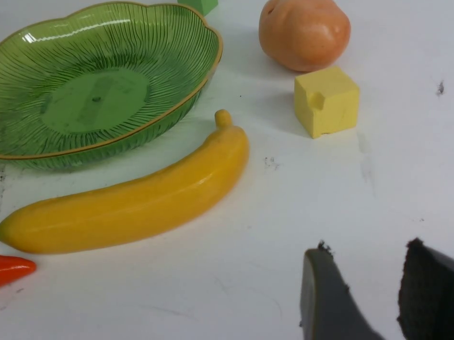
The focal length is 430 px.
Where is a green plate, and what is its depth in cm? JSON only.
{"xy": [92, 79], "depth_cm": 44.2}
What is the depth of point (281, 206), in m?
0.29
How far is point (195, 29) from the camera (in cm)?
41.6
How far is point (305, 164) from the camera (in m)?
0.31
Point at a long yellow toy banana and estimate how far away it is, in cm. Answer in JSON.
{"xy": [116, 214], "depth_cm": 26.5}
